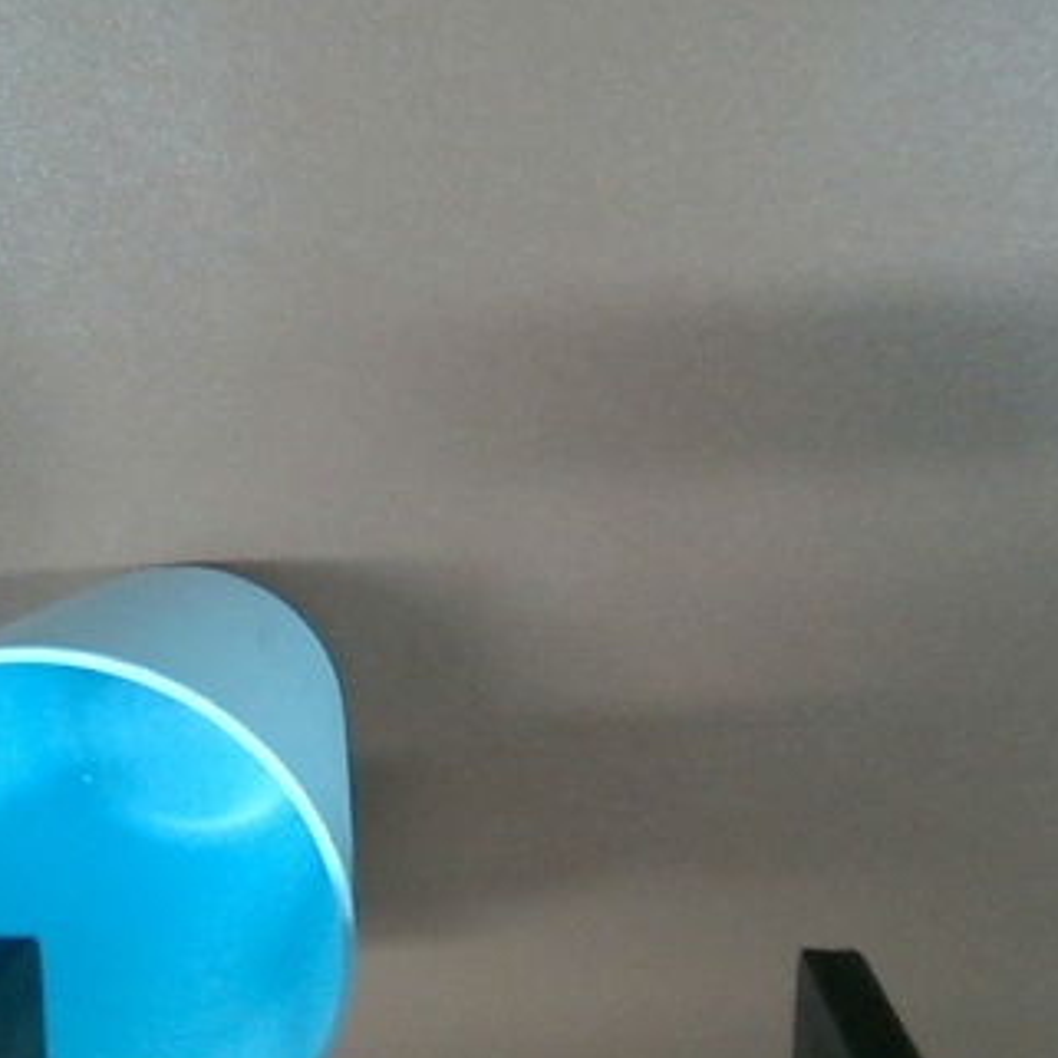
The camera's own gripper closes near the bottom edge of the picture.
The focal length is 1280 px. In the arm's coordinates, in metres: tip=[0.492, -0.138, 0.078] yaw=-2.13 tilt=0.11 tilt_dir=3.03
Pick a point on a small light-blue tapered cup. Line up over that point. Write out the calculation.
Small light-blue tapered cup: at (113, 786)
Going straight down, the gripper lands at: (426, 774)
Offset right in the picture ≈ -0.059 m
Offset up in the picture ≈ 0.002 m
Picture right, in the arm's axes = (cos(yaw), sin(yaw)) = (cos(-2.13), sin(-2.13)) = (-0.531, -0.848)
Picture up, in the arm's axes = (-sin(yaw), cos(yaw)) = (0.848, -0.531)
Move = offset right × picture right + offset up × picture up = -0.059 × (-0.531, -0.848) + 0.002 × (0.848, -0.531) = (0.033, 0.049) m
New position = tip + move = (0.492, -0.138) + (0.033, 0.049) = (0.525, -0.089) m
Length of the move = √(0.033² + 0.049²) = 0.059 m
Lined up already (within 0.02 m)? 0.059 ≥ 0.02, so no
